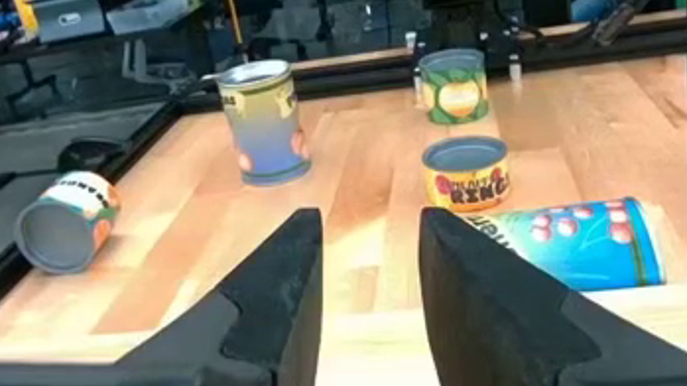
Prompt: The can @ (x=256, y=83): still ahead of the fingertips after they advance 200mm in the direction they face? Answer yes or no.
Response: yes

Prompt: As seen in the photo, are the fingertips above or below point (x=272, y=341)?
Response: above

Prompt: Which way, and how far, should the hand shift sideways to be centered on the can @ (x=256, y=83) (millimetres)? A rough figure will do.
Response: left: 56mm

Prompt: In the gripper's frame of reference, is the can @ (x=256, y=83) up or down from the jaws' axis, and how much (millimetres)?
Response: down: 101mm

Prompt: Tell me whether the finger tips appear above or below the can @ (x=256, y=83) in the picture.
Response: below

